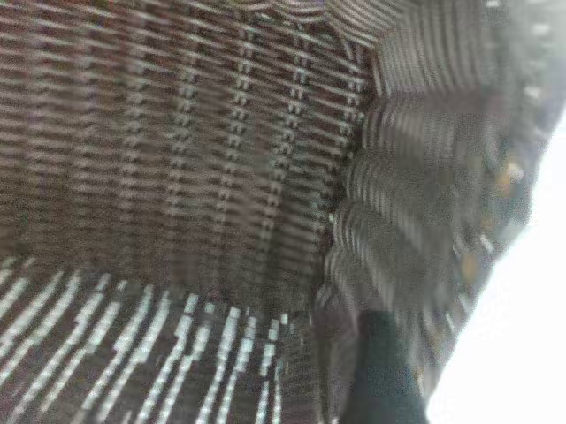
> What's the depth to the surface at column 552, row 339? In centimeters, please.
It's roughly 30.3 centimeters from the lens.
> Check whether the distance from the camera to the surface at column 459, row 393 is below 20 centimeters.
no
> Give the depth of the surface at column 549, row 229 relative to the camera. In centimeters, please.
Roughly 28.4 centimeters from the viewpoint.
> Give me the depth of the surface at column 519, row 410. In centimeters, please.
Somewhere near 32.1 centimeters.
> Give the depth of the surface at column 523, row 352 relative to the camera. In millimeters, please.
Roughly 308 millimeters from the viewpoint.
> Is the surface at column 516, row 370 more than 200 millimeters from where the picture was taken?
yes
